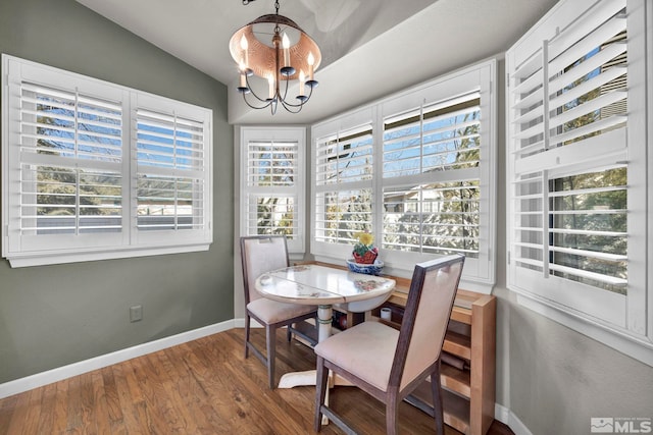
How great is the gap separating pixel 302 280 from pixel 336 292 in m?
0.39

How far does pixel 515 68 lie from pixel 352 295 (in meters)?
1.59

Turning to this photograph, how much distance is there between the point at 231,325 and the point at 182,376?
2.94ft

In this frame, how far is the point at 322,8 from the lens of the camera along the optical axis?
1.91 m

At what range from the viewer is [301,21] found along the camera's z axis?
203cm

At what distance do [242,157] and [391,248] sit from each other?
1897 millimetres

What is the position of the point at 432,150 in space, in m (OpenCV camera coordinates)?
(0.78, -0.50, 1.98)

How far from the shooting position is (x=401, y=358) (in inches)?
45.4

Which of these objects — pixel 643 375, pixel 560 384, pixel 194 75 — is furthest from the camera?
pixel 194 75

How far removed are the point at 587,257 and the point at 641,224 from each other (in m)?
0.34

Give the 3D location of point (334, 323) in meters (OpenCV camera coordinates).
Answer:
(0.07, 1.01, 2.55)

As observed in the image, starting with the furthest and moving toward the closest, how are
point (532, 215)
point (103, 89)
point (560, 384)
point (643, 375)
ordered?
point (103, 89) > point (532, 215) > point (560, 384) > point (643, 375)

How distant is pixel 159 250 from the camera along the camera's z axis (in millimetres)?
2500

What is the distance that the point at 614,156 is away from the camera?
3.27 feet

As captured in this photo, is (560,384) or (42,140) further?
(42,140)

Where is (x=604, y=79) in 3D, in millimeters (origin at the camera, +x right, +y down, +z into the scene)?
(1055, -523, 1017)

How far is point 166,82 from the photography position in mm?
2549

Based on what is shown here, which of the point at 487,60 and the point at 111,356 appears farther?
the point at 111,356

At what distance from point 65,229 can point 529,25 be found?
3277mm

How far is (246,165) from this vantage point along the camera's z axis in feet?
9.83

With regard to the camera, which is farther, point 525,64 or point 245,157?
point 245,157

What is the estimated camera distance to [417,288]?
1.08 metres

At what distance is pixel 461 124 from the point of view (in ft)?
5.86
